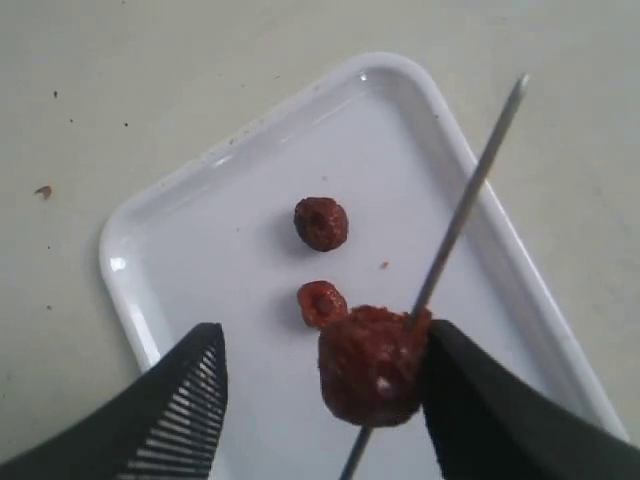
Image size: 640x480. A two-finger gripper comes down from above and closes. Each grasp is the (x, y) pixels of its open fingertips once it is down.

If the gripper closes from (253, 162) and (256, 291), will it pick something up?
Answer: No

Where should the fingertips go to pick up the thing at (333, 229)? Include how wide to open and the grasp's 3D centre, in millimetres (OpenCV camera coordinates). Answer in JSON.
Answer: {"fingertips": [[321, 176], [326, 274]], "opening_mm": 47, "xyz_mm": [3, 2, 235]}

